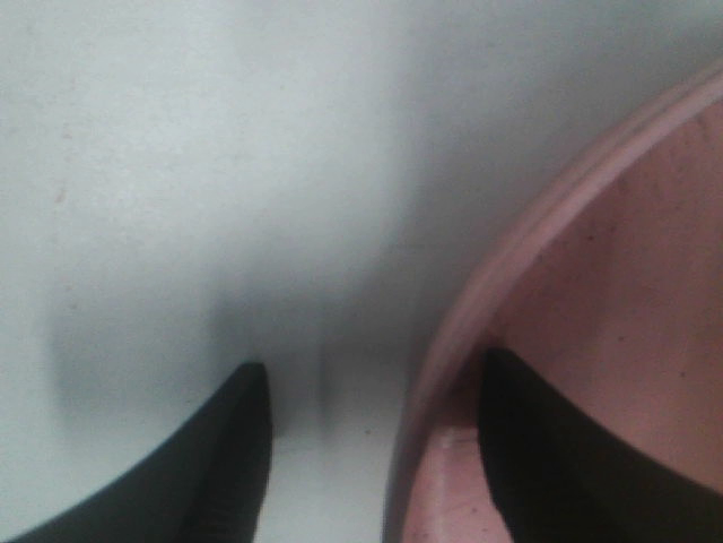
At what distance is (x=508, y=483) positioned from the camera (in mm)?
102

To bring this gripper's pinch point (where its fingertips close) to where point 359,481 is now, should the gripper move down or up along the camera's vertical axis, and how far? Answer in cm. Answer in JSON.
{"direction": "down", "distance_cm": 2.3}

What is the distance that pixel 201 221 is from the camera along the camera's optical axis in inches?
4.37

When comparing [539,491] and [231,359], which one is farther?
[231,359]

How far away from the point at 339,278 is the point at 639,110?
0.228 feet

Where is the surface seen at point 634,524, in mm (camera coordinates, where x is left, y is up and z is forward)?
(-32, -32, 67)

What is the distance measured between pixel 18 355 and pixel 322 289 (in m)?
0.06

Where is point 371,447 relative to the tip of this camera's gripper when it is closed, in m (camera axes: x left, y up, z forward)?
(-0.002, -0.014, 0.011)

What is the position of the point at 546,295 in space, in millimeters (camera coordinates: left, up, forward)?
(-37, -9, 113)

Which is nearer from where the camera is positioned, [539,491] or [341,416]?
[539,491]

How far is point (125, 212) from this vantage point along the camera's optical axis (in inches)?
4.28

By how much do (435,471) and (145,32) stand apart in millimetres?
104

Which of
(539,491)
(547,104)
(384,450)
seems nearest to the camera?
(539,491)

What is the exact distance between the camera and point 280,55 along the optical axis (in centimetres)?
10.4

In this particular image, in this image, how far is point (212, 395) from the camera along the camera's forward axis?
0.10 meters

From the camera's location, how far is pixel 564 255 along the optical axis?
11.1 centimetres

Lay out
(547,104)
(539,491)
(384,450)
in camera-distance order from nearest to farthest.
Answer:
(539,491) < (547,104) < (384,450)

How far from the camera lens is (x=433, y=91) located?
4.28 inches

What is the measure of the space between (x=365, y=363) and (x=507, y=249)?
1.56 inches

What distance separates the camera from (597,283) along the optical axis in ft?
0.37

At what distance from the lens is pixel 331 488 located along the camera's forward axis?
0.439ft

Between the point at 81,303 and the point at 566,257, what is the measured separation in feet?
0.32

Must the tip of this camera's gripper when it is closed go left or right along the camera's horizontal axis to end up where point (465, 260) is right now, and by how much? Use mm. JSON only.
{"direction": "right", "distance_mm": 22}

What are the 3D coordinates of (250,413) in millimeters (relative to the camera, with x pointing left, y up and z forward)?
(22, -32, 112)

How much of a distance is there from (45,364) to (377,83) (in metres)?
0.09

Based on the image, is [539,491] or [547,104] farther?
[547,104]

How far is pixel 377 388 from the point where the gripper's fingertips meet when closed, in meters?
0.007
